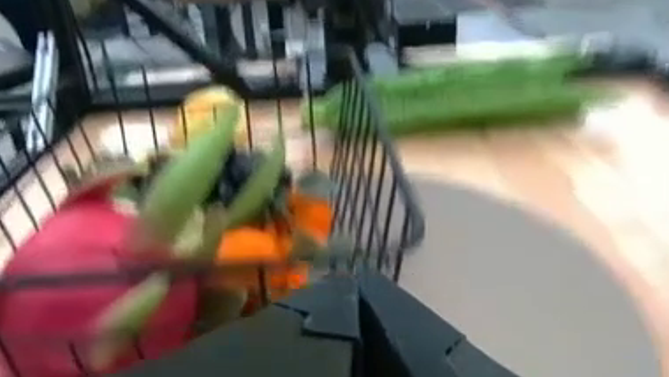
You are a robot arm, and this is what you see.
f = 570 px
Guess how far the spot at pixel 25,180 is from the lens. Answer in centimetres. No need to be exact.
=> Around 56cm.
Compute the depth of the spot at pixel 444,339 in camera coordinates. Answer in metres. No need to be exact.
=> Close to 0.08m.
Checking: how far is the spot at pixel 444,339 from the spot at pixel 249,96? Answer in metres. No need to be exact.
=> Roughly 0.72m in a straight line.
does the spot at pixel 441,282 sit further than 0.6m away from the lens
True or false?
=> false
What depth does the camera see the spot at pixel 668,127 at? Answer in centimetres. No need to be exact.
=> About 59cm.
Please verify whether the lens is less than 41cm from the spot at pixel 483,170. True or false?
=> false
